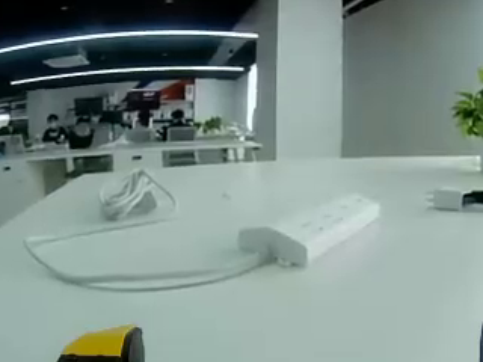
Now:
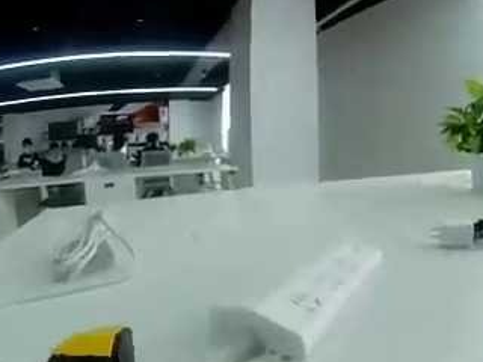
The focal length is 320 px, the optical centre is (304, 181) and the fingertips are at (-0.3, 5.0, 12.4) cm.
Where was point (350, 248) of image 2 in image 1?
[354, 199]
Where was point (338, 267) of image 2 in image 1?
[342, 210]
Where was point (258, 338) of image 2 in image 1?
[273, 250]
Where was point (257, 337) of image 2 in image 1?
[272, 249]
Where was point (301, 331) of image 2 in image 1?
[306, 243]
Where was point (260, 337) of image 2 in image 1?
[274, 249]
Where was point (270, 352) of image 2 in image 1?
[282, 259]
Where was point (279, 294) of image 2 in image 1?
[292, 221]
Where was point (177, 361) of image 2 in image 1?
[209, 262]
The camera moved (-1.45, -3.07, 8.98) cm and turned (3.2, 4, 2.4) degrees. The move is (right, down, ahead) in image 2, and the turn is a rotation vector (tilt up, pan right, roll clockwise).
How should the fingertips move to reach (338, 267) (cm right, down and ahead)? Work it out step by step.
Match in image 1: (342, 210)
Lens distortion: too large to triangulate
Estimated depth ~ 32.2 cm
Right of the camera ~ 3.5 cm
Down from the camera ~ 8.9 cm
Offset = (right, down, depth) - fingertips = (3.5, 8.9, 32.2) - (-0.3, 5.0, 12.4) = (3.8, 3.9, 19.8) cm
Between the fingers? no
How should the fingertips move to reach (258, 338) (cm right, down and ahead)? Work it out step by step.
Match in image 1: (273, 250)
Lens distortion: too large to triangulate
Estimated depth ~ 22.1 cm
Right of the camera ~ -3.5 cm
Down from the camera ~ 11.9 cm
Offset = (right, down, depth) - fingertips = (-3.5, 11.9, 22.1) - (-0.3, 5.0, 12.4) = (-3.2, 6.9, 9.7) cm
Between the fingers? no
